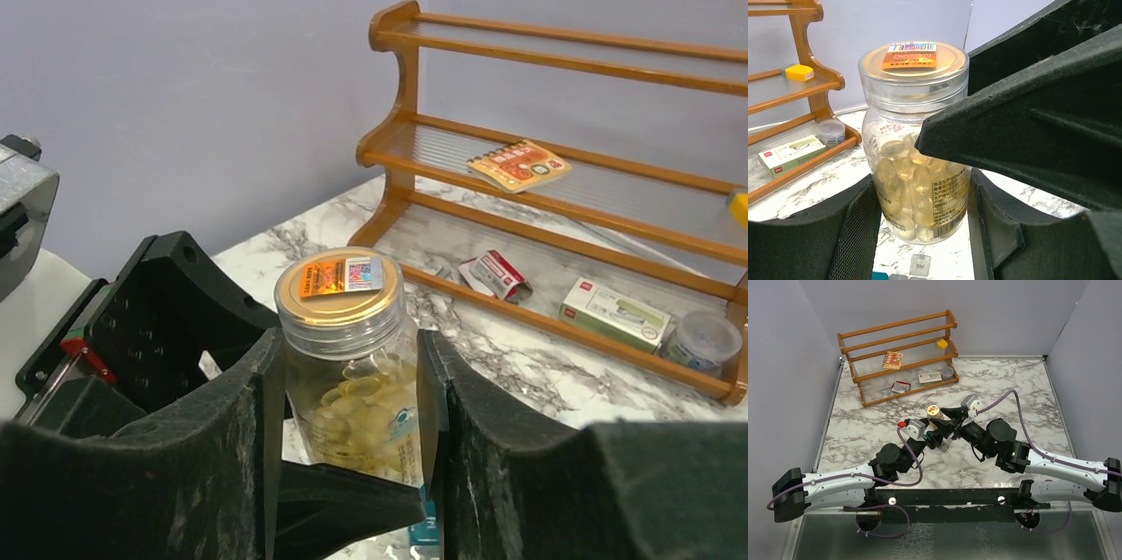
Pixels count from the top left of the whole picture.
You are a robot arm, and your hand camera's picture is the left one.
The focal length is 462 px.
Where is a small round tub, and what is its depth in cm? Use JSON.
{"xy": [702, 338], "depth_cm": 49.0}
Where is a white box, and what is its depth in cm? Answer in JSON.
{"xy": [612, 312], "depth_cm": 53.7}
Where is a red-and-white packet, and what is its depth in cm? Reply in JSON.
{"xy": [496, 274], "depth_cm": 58.9}
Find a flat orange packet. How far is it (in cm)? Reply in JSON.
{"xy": [521, 164], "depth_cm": 53.7}
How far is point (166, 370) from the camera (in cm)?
17.5
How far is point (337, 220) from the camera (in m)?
0.754
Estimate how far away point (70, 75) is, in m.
0.506
